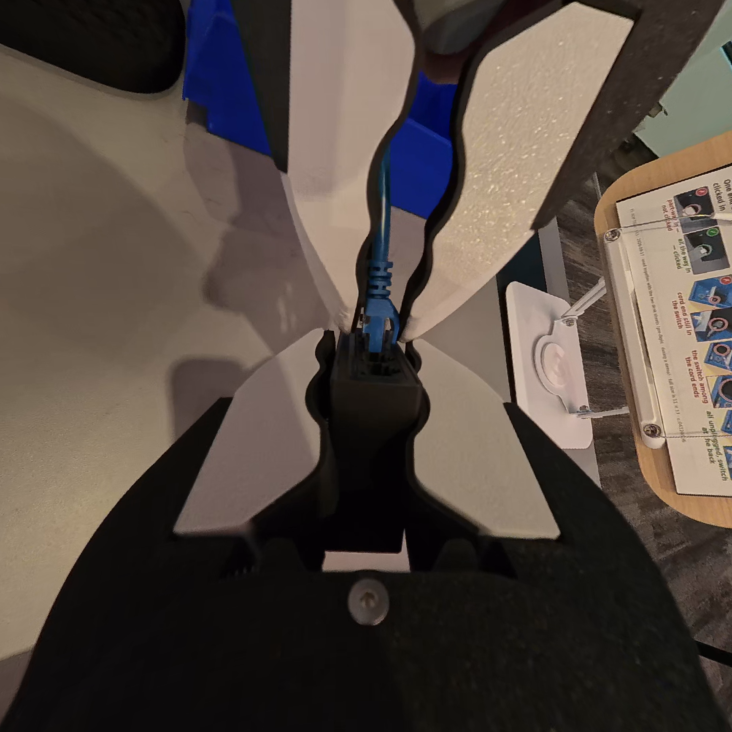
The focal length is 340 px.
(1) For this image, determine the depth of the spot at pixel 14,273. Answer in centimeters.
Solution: 20.6 cm
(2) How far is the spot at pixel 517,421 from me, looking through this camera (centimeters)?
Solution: 8.6 cm
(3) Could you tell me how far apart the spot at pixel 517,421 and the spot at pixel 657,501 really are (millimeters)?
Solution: 2770 mm
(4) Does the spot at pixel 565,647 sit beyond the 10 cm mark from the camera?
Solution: no
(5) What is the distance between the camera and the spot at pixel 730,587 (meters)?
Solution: 2.339 m
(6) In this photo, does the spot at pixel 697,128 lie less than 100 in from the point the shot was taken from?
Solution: no
